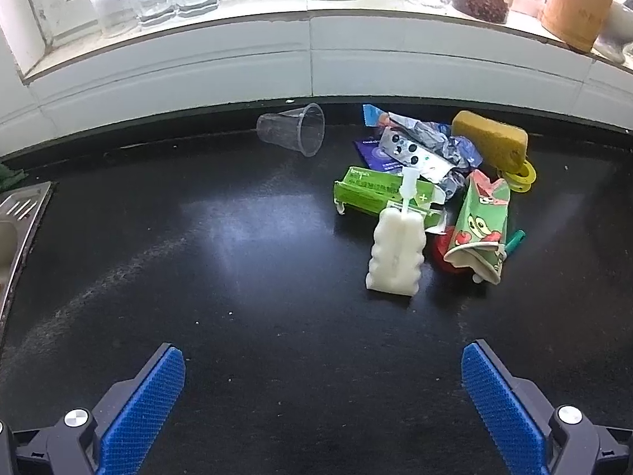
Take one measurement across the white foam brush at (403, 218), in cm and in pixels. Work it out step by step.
Actual span ≈ 12.5 cm
Endpoints: (390, 294), (412, 167)
Apparent span = √((412 - 390)² + (294 - 167)²) = 129 px
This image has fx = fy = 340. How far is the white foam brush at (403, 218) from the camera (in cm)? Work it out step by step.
Depth = focal length · actual span / apparent span = 340 · 12.5 / 129 = 32.9 cm
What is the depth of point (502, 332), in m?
0.309
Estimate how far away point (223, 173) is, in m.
0.428
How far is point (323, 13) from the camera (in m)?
0.344
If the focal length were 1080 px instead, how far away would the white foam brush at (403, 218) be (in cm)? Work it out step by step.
Depth = focal length · actual span / apparent span = 1080 · 12.5 / 129 = 104.7 cm
